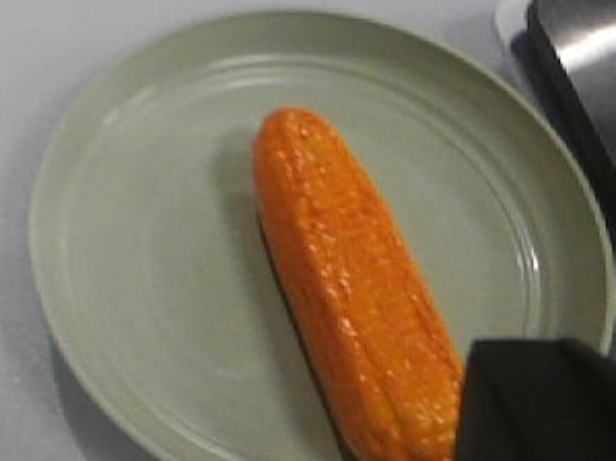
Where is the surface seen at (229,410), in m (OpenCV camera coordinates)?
(-0.025, 0.057, 0.326)

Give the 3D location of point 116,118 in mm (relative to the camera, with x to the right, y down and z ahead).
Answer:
(-70, -41, 362)

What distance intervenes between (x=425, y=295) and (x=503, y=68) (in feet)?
0.495

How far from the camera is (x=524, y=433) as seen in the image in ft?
0.313

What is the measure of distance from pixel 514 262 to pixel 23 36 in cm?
20.9

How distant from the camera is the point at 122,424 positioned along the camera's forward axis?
293 mm

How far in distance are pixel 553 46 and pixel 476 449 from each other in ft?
1.026

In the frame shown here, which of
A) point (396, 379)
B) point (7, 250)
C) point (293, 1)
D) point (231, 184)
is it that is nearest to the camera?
point (396, 379)

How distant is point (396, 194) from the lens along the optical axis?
383 mm

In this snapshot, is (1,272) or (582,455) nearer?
(582,455)

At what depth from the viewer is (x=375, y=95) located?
402 mm

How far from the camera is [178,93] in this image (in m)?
0.379

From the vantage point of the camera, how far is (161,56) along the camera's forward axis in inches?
14.71

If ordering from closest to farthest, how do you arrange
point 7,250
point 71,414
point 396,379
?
point 396,379 < point 71,414 < point 7,250

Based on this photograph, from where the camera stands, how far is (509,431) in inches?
3.81

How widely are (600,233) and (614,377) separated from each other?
10.76 inches

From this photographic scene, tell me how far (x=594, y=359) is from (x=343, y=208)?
22.8cm

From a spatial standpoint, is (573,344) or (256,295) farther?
(256,295)

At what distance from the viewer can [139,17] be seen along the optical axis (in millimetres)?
413

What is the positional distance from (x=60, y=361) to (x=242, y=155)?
0.103m

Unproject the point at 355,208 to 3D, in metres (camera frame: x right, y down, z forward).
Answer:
(0.015, -0.007, 0.330)

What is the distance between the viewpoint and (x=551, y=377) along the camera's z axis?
0.103 metres

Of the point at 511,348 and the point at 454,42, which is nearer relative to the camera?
the point at 511,348
